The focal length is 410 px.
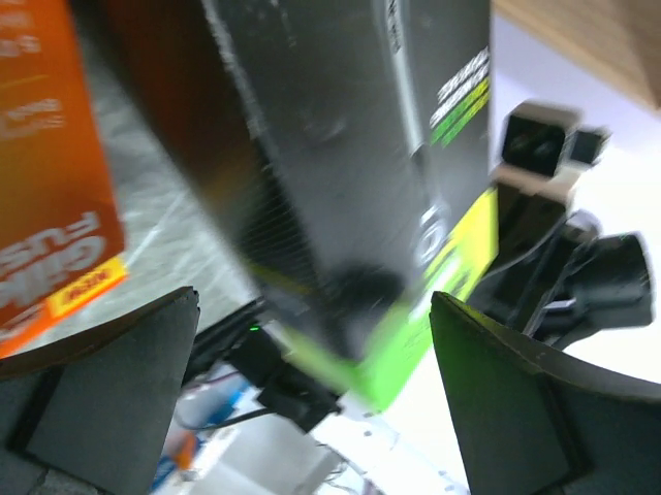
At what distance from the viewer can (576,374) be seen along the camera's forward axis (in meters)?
0.07

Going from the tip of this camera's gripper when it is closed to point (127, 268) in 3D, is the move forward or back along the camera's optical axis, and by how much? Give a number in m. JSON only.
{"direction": "forward", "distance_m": 0.060}

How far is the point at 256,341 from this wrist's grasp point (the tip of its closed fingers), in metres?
0.36

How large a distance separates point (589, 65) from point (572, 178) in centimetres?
19.7

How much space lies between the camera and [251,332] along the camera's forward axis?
0.49 metres

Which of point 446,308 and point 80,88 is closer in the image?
point 80,88

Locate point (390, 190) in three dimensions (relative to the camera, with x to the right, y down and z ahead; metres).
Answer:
(0.018, -0.018, 0.119)

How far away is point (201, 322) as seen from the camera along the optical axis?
380mm

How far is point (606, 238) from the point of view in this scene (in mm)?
305

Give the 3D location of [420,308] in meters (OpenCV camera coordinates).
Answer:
(0.037, 0.024, 0.163)

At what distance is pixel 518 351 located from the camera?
0.09 m

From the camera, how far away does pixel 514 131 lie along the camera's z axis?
27.2 cm

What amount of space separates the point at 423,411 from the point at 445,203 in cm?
69.6

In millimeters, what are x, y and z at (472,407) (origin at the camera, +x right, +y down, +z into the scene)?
(37, 40, 103)

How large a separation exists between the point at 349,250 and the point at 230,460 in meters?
1.20

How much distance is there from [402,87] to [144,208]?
13.5 cm

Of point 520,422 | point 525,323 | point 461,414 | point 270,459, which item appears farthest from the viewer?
point 270,459

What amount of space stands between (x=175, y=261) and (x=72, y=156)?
0.15 metres

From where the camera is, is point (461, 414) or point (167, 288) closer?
point (461, 414)

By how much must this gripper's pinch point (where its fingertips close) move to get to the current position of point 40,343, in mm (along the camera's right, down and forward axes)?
(-132, 27, 42)

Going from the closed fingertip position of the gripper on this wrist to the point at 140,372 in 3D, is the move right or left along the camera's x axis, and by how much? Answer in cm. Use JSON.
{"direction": "left", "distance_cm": 4.3}

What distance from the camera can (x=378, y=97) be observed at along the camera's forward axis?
10.1 cm

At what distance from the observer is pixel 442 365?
129 mm

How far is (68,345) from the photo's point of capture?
8.9 cm

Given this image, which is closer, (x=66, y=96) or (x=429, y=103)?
(x=66, y=96)

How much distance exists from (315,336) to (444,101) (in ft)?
0.29

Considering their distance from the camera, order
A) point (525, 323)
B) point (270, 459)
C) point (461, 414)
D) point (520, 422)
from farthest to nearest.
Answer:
point (270, 459) > point (525, 323) > point (461, 414) > point (520, 422)
